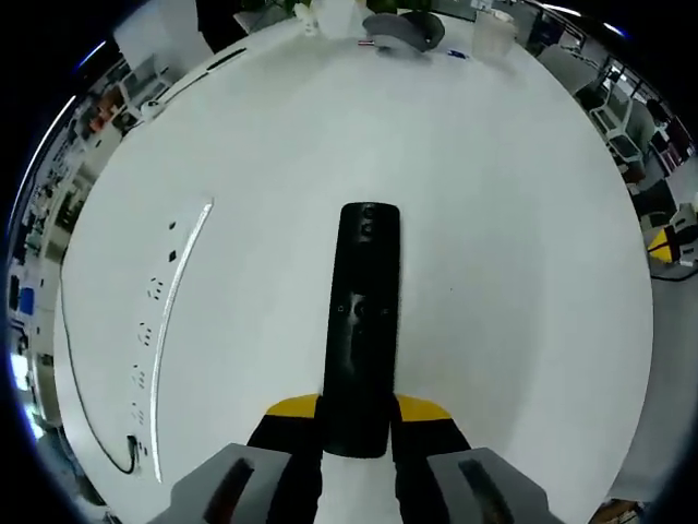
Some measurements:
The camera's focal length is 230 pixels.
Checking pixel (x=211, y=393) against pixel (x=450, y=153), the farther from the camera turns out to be pixel (x=450, y=153).
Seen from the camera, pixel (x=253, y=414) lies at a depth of 4.9 in.
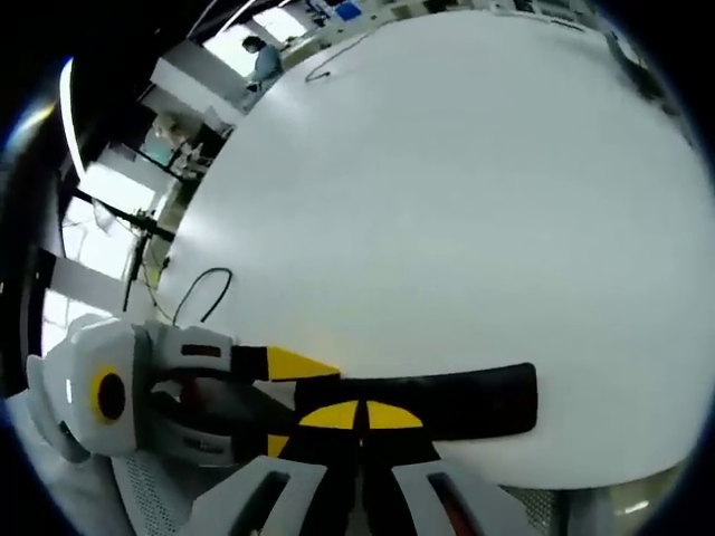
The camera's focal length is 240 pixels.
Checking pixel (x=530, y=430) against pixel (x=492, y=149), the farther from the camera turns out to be pixel (x=492, y=149).
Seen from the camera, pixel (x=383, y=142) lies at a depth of 8.3 in.
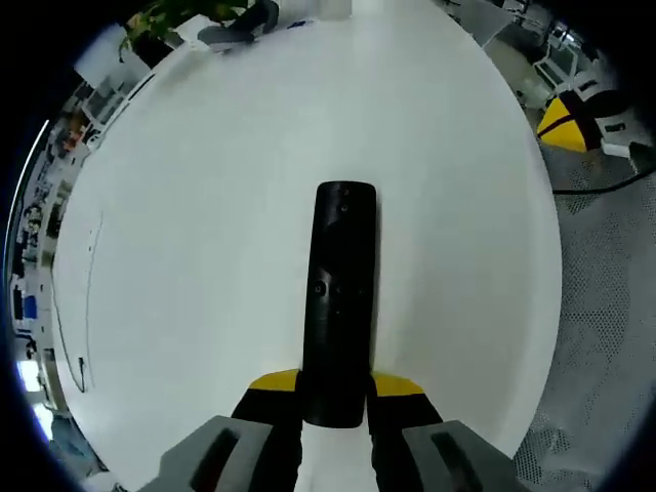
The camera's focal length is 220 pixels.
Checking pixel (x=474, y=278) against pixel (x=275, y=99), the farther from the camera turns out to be pixel (x=275, y=99).
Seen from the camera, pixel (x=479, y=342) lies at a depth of 4.7 in.
